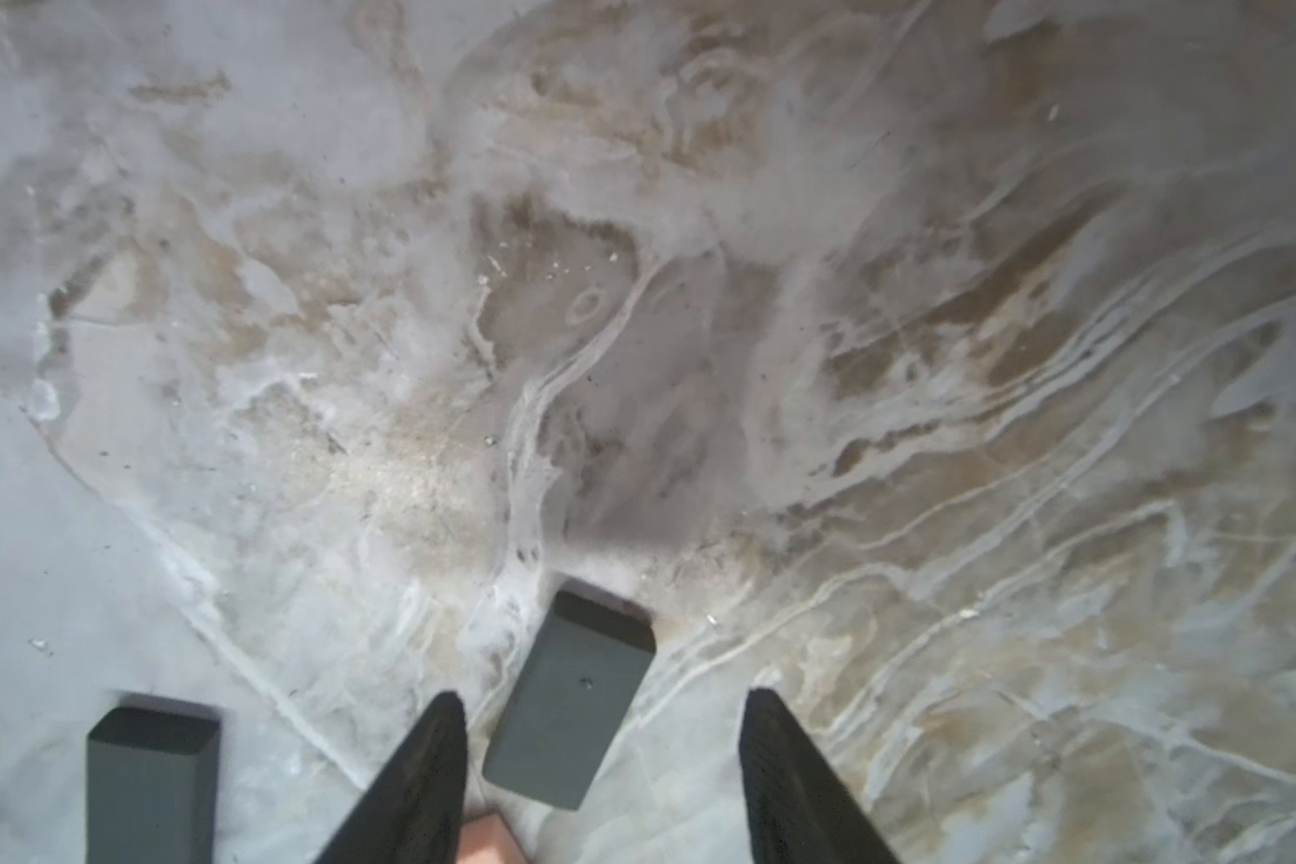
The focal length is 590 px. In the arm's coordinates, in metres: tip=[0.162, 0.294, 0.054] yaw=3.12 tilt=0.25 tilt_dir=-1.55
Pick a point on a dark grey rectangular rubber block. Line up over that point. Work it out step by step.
Dark grey rectangular rubber block: at (593, 647)
Going straight down, the gripper lands at: (613, 585)
Error right in the image ≈ -0.004 m
Error up in the image ≈ -0.008 m
Image right, in the arm's axes = (cos(yaw), sin(yaw)) = (cos(3.12), sin(3.12)) = (-1.000, 0.022)
Image up, in the arm's axes = (-sin(yaw), cos(yaw)) = (-0.022, -1.000)
Move = error right · image right + error up · image up = -0.004 · (-1.000, 0.022) + (-0.008) · (-0.022, -1.000) = (0.004, 0.008) m
Goal = tip + move = (0.162, 0.294) + (0.004, 0.008) = (0.166, 0.302) m
Length of the move = √(0.004² + 0.008²) = 0.009 m
Lined up to begin with (within 0.02 m)? 0.009 < 0.02, so yes
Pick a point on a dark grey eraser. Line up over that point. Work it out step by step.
Dark grey eraser: at (152, 753)
Going straight down, the gripper lands at: (613, 585)
Error right in the image ≈ -0.102 m
Error up in the image ≈ -0.032 m
Image right, in the arm's axes = (cos(yaw), sin(yaw)) = (cos(3.12), sin(3.12)) = (-1.000, 0.022)
Image up, in the arm's axes = (-sin(yaw), cos(yaw)) = (-0.022, -1.000)
Move = error right · image right + error up · image up = -0.102 · (-1.000, 0.022) + (-0.032) · (-0.022, -1.000) = (0.103, 0.030) m
Goal = tip + move = (0.162, 0.294) + (0.103, 0.030) = (0.265, 0.324) m
Length of the move = √(0.103² + 0.030²) = 0.107 m
Lined up to begin with (within 0.02 m)? 0.107 ≥ 0.02, so no
